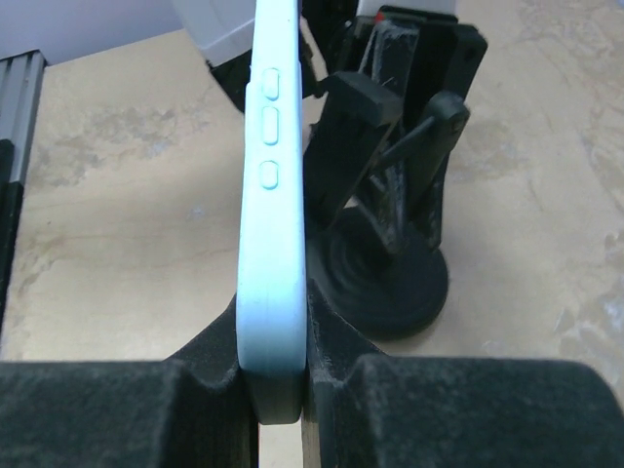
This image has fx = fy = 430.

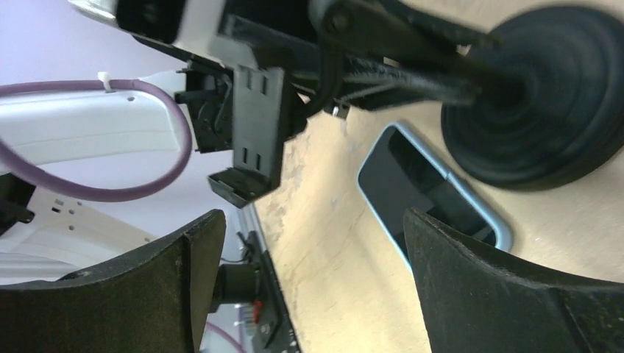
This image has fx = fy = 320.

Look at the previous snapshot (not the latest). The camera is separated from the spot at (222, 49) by 28.5 cm.
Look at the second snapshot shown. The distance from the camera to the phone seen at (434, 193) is 24.3 cm.
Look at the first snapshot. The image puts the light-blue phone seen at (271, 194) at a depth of 8.0 cm.
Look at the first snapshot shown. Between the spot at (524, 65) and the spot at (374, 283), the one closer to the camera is the spot at (374, 283).
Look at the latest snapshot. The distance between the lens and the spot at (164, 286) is 8.9 cm.
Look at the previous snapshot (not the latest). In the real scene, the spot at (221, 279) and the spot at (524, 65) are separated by 39.1 cm, point to point.
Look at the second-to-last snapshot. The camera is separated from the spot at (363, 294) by 31.1 cm.
